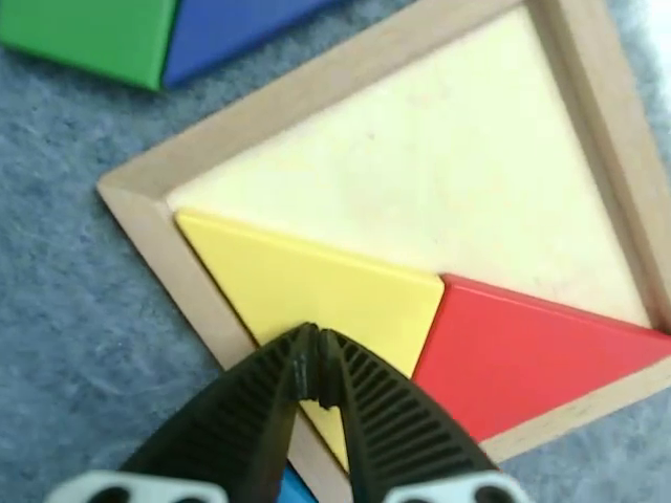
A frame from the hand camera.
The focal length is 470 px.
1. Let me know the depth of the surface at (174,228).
roughly 112 mm
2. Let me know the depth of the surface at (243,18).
roughly 100 mm
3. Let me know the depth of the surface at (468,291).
roughly 119 mm
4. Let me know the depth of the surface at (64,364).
roughly 129 mm
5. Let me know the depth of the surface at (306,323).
roughly 120 mm
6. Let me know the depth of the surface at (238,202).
roughly 116 mm
